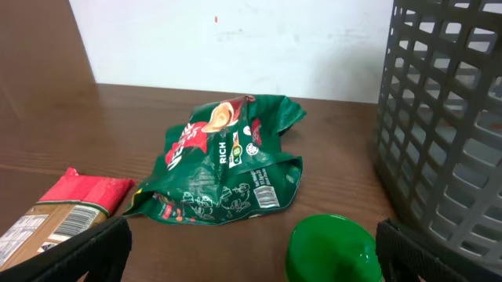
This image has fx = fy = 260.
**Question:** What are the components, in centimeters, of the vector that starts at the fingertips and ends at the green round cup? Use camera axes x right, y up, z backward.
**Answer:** 5.8, -4.7, -8.5

